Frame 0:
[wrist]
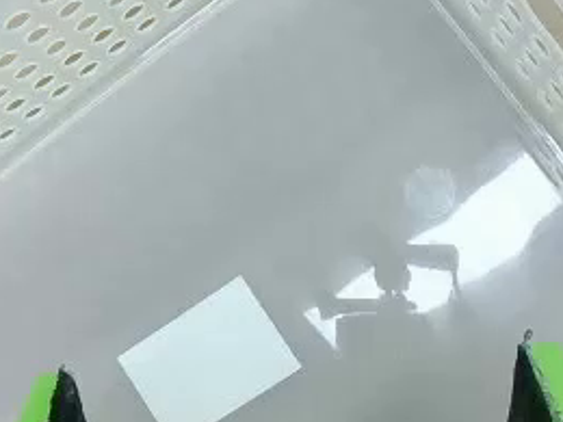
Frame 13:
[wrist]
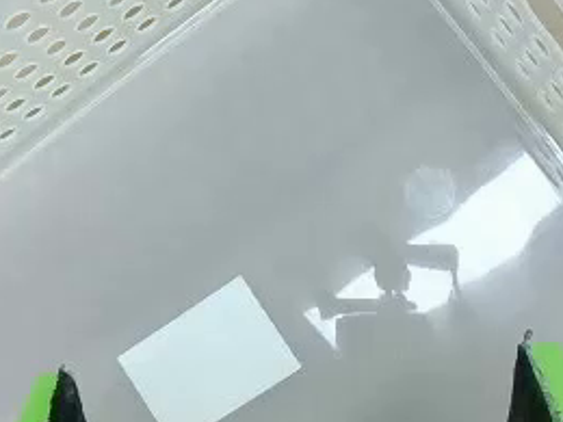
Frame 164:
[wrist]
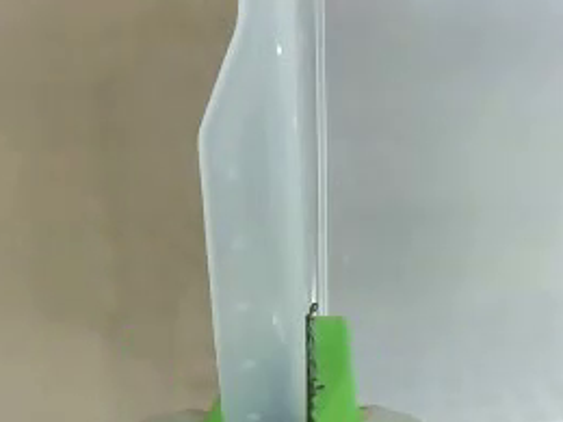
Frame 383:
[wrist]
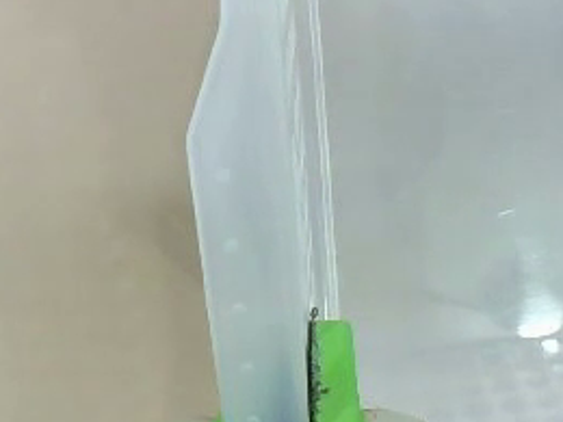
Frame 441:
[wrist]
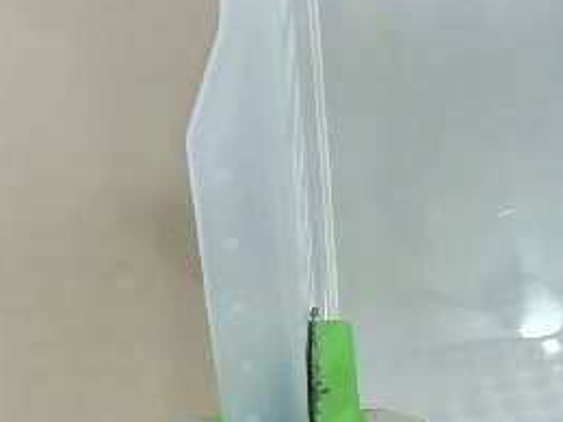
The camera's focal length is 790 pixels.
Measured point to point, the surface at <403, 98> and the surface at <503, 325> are 7.5 cm apart.
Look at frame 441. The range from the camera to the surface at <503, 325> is 22.3 cm.
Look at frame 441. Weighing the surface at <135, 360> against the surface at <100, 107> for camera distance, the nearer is the surface at <100, 107>.
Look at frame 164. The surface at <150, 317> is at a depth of 19.9 cm.
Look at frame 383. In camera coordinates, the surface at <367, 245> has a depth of 21.8 cm.
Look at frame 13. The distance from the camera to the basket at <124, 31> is 24.3 cm.
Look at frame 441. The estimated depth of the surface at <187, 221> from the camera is 21.9 cm.
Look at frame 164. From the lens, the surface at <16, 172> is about 18.0 cm away.
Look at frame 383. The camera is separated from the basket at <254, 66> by 10.9 cm.
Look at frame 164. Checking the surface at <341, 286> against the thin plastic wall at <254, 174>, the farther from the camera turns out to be the surface at <341, 286>.
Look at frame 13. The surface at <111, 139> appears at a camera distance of 25.7 cm.
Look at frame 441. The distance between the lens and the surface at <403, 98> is 19.9 cm.
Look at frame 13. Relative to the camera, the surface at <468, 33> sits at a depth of 24.3 cm.
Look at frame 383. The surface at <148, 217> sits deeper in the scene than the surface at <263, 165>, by 10.8 cm.
